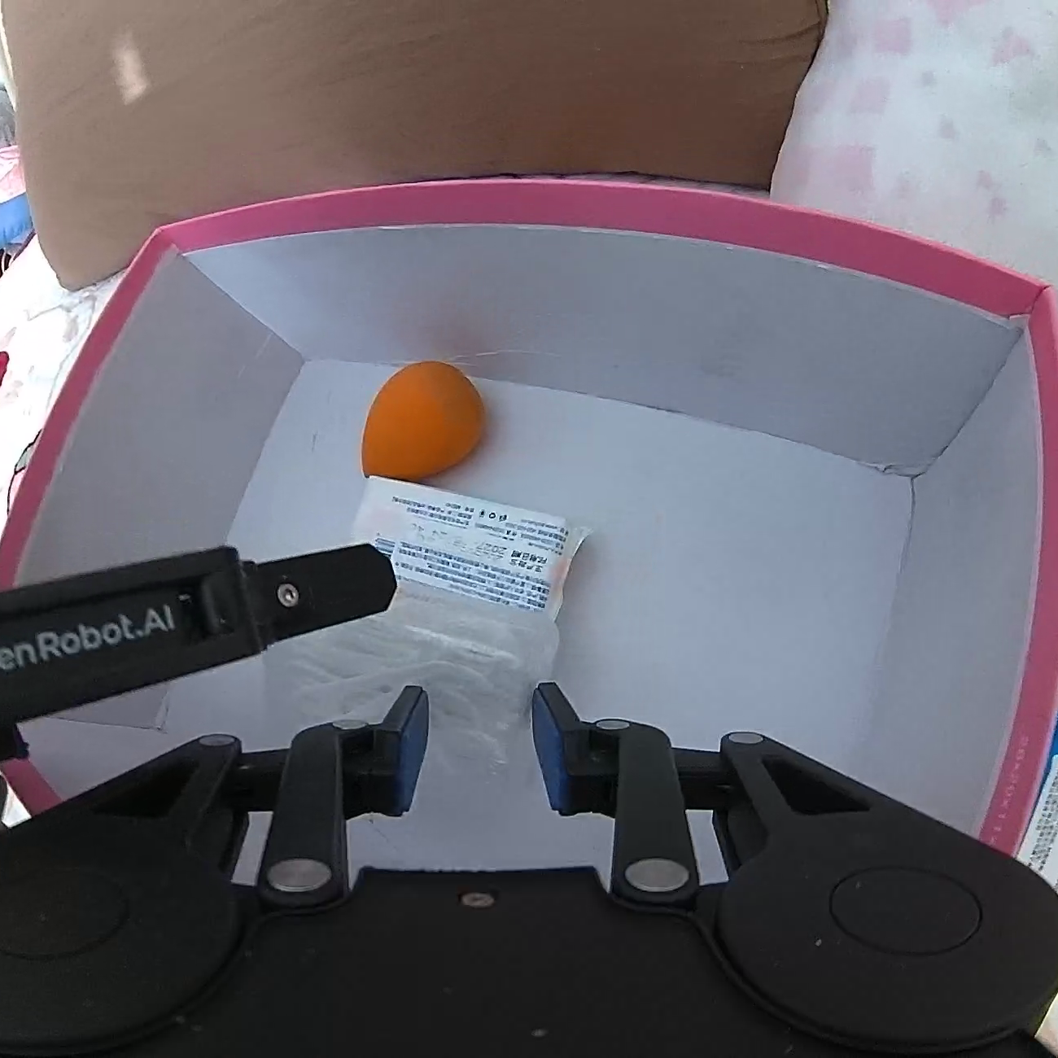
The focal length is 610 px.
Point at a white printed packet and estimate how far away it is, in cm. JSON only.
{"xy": [475, 554], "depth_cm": 18.6}
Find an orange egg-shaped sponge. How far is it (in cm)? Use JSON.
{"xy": [424, 421], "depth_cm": 20.1}
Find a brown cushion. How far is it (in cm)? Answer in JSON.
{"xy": [402, 90], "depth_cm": 19.8}
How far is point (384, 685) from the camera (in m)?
0.18
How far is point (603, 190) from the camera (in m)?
0.11
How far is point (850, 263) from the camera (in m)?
0.10
